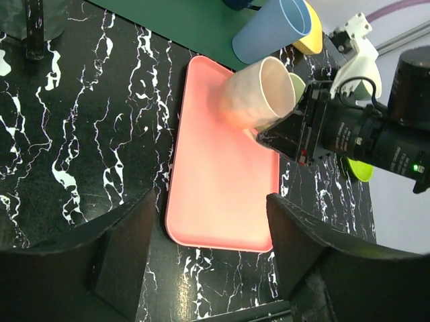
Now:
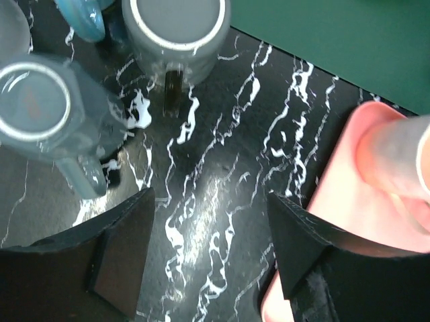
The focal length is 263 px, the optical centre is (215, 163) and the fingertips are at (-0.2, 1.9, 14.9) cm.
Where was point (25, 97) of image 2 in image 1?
out of view
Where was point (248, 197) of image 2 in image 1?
[127, 134]
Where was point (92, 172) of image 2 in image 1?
out of view
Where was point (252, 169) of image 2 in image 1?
[125, 110]
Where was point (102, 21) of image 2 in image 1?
out of view
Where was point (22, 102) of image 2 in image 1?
out of view
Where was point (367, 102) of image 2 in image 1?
[196, 57]
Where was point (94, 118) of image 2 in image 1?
out of view
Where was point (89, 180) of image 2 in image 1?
out of view
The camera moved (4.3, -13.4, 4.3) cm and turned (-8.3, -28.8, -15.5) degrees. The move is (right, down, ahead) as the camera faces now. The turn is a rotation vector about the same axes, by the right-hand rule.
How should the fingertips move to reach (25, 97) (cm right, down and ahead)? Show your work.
In image 1: out of view, so can't triangulate
Estimated depth ≈ 15.7 cm
Right of the camera ≈ -11.5 cm
Down from the camera ≈ -4.0 cm
From the fingertips = (right, down, depth) - fingertips = (-11.5, -4.0, 15.7) - (-0.2, 1.9, 14.9) = (-11.3, -5.9, 0.8) cm
Between the fingers? no
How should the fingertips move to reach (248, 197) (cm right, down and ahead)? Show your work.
In image 1: (127, 134)
Lens distortion: small
Corrected for the turn = (127, 134) rotated by (8.3, 28.8, 15.5) degrees = (277, 91)
Parallax in y = 91 - 197 = -106 px
Pixels from centre = 91 - 163 = -72 px
Depth = (focal length × move down - pixels from centre × move ahead) / parallax = (263 × (-13.4) - (-72) × 4.3) / (-106) = (-3524.2 - (-309.6)) / (-106) = -3214.6 / (-106) = 30.3 cm
Right of the camera = (x - centre x) × depth / focal length = (248 - 215) × 30.3 / 263 = 3.8 cm
Down from the camera = (y - centre y) × depth / focal length = (197 - 163) × 30.3 / 263 = 3.9 cm
From the fingertips = (right, down, depth) - fingertips = (3.8, 3.9, 30.3) - (-0.2, 1.9, 14.9) = (4.0, 2.0, 15.4) cm
Between the fingers? no
